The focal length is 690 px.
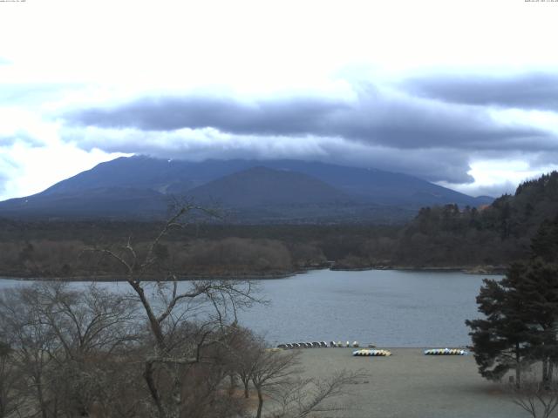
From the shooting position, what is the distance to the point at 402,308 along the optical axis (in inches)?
2066

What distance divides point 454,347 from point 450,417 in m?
17.4

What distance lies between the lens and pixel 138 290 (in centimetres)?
673

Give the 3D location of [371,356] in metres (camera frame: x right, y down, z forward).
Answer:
(4.32, 6.88, 31.92)

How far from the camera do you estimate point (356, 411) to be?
65.6 feet

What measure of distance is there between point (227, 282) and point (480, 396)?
55.6ft

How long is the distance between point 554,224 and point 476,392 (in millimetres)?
28805

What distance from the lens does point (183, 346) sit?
7480 millimetres

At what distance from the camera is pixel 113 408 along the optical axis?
9.21 m

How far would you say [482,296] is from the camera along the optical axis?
22.2 metres

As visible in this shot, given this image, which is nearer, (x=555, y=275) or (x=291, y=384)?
(x=291, y=384)

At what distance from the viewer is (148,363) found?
6.49m

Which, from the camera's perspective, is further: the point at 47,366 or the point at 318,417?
the point at 318,417

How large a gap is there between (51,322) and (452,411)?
11.7 meters

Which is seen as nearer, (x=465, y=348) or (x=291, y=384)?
(x=291, y=384)

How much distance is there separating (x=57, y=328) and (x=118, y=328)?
4.09 ft

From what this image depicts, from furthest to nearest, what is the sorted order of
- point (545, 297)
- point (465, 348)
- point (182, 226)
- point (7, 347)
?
point (465, 348) > point (545, 297) > point (7, 347) > point (182, 226)

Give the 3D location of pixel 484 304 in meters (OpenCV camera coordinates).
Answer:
(6.63, 3.08, 22.14)

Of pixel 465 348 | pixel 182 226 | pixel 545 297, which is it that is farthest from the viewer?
pixel 465 348

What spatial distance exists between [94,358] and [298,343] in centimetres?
2551

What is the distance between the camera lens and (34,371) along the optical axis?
13617 millimetres

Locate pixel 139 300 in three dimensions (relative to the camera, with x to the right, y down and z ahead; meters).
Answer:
(-1.47, 0.96, 7.21)

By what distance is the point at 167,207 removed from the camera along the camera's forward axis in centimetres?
715
